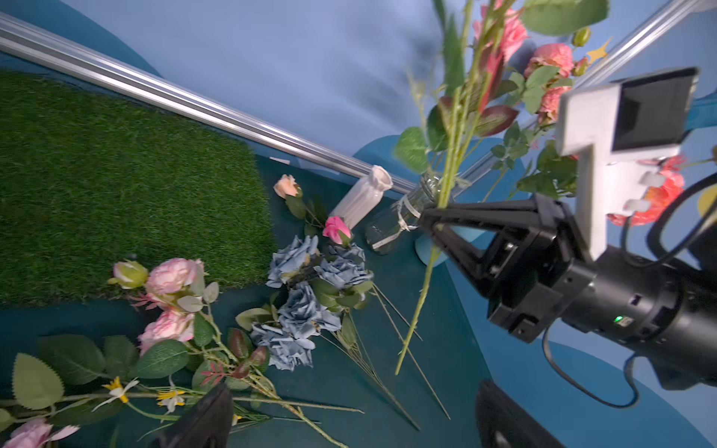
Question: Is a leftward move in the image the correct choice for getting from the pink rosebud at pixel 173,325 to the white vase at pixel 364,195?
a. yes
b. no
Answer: b.

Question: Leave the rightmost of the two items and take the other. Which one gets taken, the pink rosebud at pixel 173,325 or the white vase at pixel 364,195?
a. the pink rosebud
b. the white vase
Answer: a.

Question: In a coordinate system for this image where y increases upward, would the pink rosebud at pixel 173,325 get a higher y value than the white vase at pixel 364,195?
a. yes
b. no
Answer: b.

